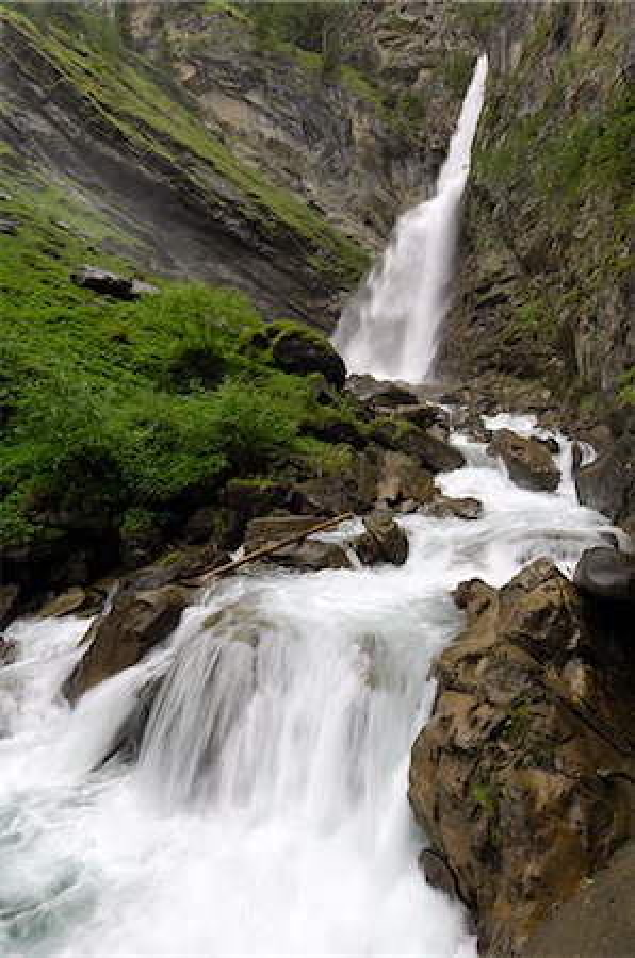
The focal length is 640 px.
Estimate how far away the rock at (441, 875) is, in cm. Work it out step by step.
Opposite edges: (426, 847), (452, 898)
Physical size ≈ 44.7 cm
Size in the image = √((452 - 426)² + (898 - 847)²) = 57 px
Depth = focal length · physical size / size in the image = 640 · 44.7 / 57 = 501.9 cm
